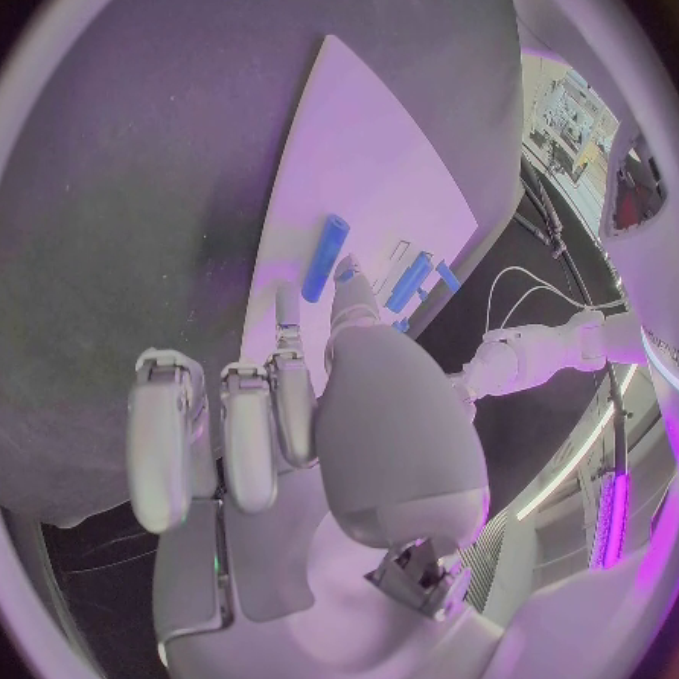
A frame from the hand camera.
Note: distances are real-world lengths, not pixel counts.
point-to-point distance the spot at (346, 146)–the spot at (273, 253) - 6.3 cm.
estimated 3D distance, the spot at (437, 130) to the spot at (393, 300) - 14.3 cm.
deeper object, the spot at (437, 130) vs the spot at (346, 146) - The spot at (437, 130).
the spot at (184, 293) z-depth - 9.2 cm.
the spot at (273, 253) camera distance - 11.3 cm.
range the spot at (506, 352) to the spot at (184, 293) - 49.6 cm.
